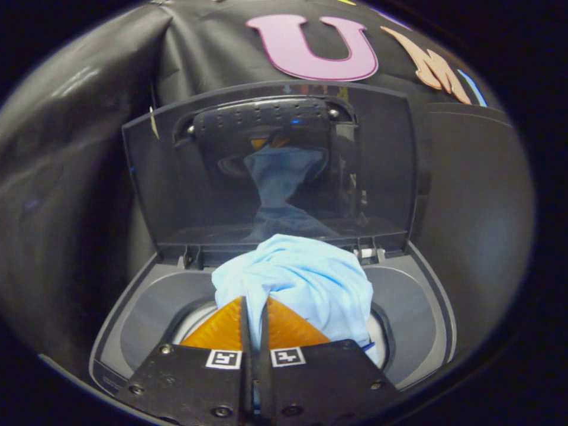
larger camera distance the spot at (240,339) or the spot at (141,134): The spot at (141,134)
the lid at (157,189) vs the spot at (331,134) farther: The lid at (157,189)
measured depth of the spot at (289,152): 193 mm
